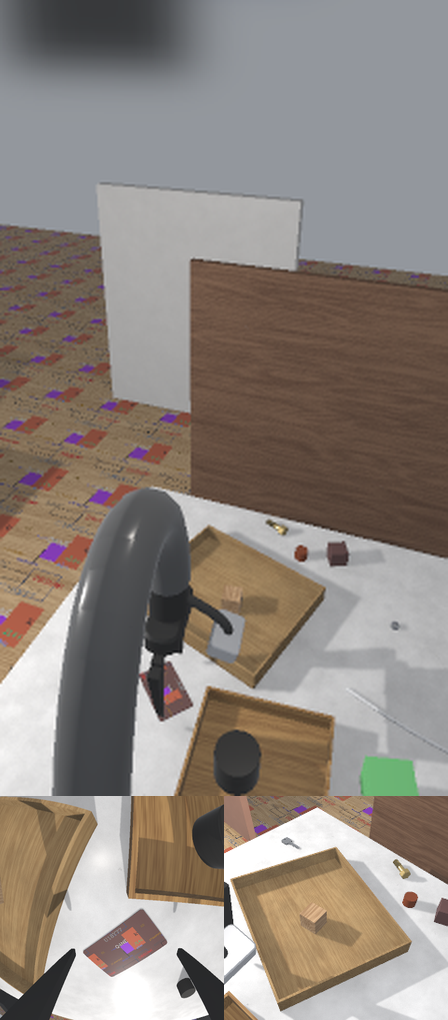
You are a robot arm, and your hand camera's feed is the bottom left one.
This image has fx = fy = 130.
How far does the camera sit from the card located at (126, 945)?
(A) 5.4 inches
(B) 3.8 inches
(A)
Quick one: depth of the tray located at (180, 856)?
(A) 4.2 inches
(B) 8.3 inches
(A)
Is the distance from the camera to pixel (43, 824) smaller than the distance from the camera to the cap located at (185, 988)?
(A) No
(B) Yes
(B)
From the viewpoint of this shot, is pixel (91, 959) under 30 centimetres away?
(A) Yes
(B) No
(A)
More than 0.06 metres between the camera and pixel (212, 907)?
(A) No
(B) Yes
(B)
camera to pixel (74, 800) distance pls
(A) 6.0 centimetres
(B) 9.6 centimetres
(B)
